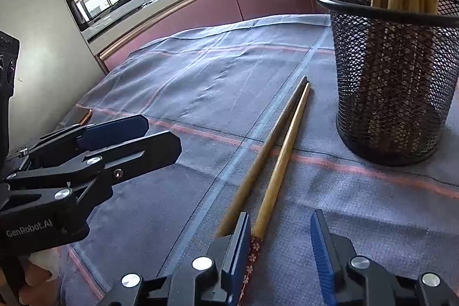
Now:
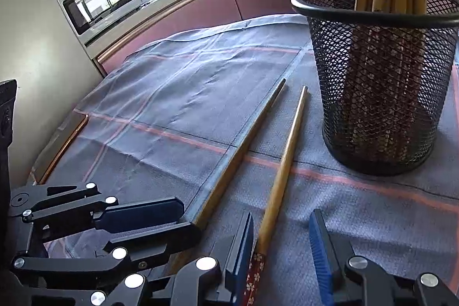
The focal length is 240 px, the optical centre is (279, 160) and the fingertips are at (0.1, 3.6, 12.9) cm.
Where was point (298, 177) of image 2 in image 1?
[315, 167]
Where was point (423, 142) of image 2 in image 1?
[433, 135]
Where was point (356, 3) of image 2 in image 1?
[372, 2]
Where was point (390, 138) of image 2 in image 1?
[404, 129]
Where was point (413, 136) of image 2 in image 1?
[424, 128]
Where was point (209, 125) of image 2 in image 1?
[222, 118]
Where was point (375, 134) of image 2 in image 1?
[390, 124]
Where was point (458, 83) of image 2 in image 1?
out of view
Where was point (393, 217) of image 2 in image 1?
[408, 204]
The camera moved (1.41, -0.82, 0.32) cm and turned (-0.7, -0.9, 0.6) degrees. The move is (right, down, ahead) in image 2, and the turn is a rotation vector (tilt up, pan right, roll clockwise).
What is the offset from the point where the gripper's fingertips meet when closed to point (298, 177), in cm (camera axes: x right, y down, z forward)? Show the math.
Same point in image 1: (315, 167)
Lens distortion: small
Corrected for the turn = (315, 167) rotated by (0.7, 0.9, -0.6) degrees = (319, 164)
Parallax in x = 319 - 298 = 21 px
Pixels from centre = 319 - 279 = 40 px
Depth = (focal length × move right - pixels from centre × move ahead) / parallax = (240 × 1.41 - 40 × 0.32) / 21 = (338.4 - 12.8) / 21 = 325.6 / 21 = 15.5 cm
Right of the camera = (x - centre x) × depth / focal length = (298 - 279) × 15.5 / 240 = 1.2 cm
Down from the camera = (y - centre y) × depth / focal length = (177 - 160) × 15.5 / 240 = 1.1 cm
From the fingertips = (right, down, depth) - fingertips = (1.2, 1.1, 15.5) - (0.1, 3.6, 12.9) = (1.1, -2.5, 2.6) cm
Between the fingers? no
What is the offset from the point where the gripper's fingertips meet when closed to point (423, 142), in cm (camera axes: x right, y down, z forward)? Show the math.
Same point in image 1: (433, 135)
Lens distortion: too large to triangulate
Depth by eye ≈ 12.1 cm
Right of the camera ≈ 8.4 cm
Down from the camera ≈ -1.0 cm
From the fingertips = (right, down, depth) - fingertips = (8.4, -1.0, 12.1) - (0.1, 3.6, 12.9) = (8.3, -4.6, -0.8) cm
Between the fingers? no
